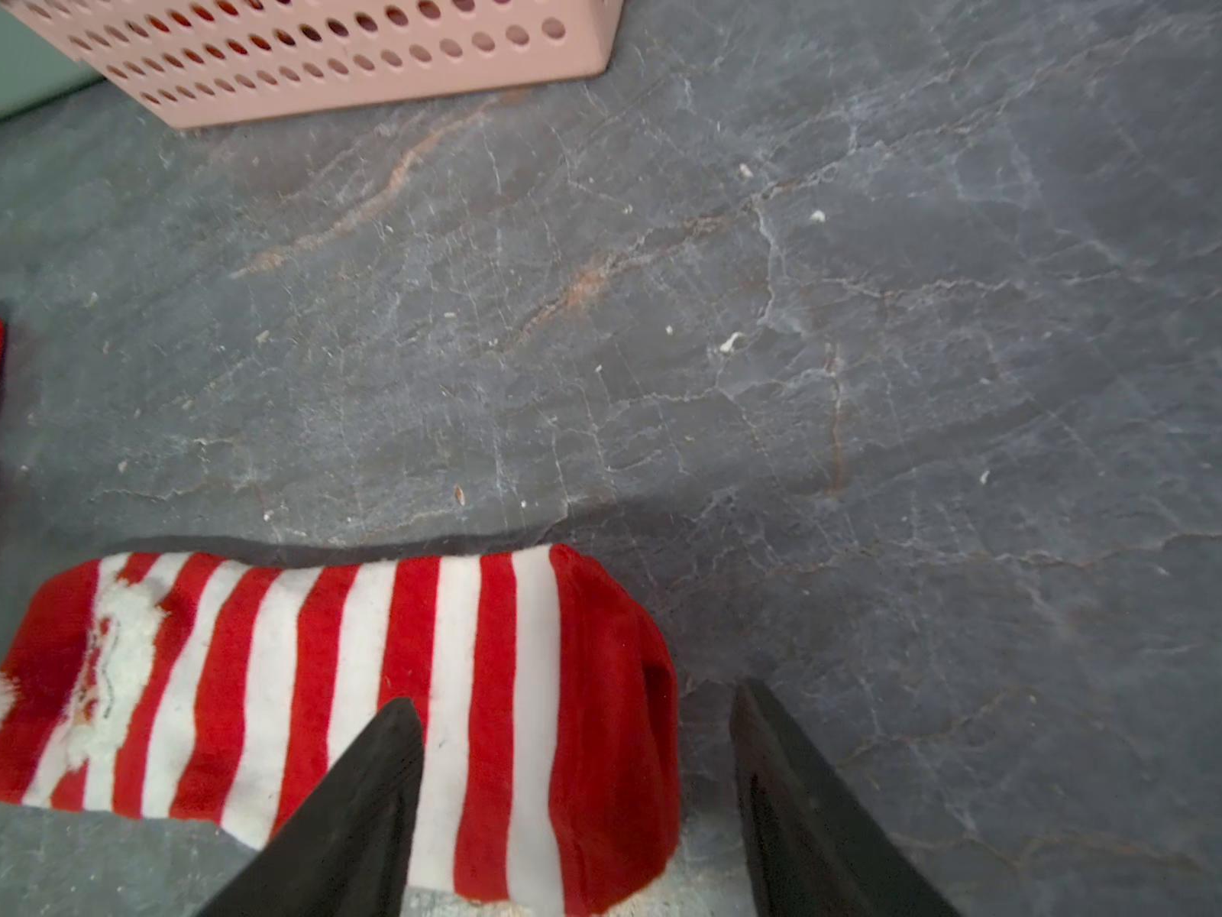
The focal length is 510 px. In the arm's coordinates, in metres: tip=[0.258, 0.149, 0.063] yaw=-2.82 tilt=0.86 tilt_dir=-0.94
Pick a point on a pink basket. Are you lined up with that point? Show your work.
Pink basket: pixel (215, 62)
Where the gripper would land if lowered vertically: (608, 718)
Offset right in the picture ≈ -0.181 m
Offset up in the picture ≈ 0.255 m
Picture right, in the arm's axes = (cos(yaw), sin(yaw)) = (cos(-2.82), sin(-2.82)) = (-0.949, -0.316)
Picture up, in the arm's axes = (-sin(yaw), cos(yaw)) = (0.316, -0.949)
Move = offset right × picture right + offset up × picture up = -0.181 × (-0.949, -0.316) + 0.255 × (0.316, -0.949) = (0.252, -0.185) m
New position = tip + move = (0.258, 0.149) + (0.252, -0.185) = (0.510, -0.036) m
Distance to move = √(0.252² + (-0.185)²) = 0.313 m
Lined up (within 0.02 m)? 0.313 ≥ 0.02, so no
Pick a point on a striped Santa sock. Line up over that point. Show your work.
Striped Santa sock: pixel (190, 682)
Where the gripper would land if lowered vertically: (608, 718)
Offset right in the picture ≈ -0.144 m
Offset up in the picture ≈ 0.003 m
Picture right, in the arm's axes = (cos(yaw), sin(yaw)) = (cos(-2.82), sin(-2.82)) = (-0.949, -0.316)
Picture up, in the arm's axes = (-sin(yaw), cos(yaw)) = (0.316, -0.949)
Move = offset right × picture right + offset up × picture up = -0.144 × (-0.949, -0.316) + 0.003 × (0.316, -0.949) = (0.138, 0.043) m
New position = tip + move = (0.258, 0.149) + (0.138, 0.043) = (0.396, 0.192) m
Distance to move = √(0.138² + 0.043²) = 0.145 m
Lined up before moving (within 0.02 m)? 0.145 ≥ 0.02, so no
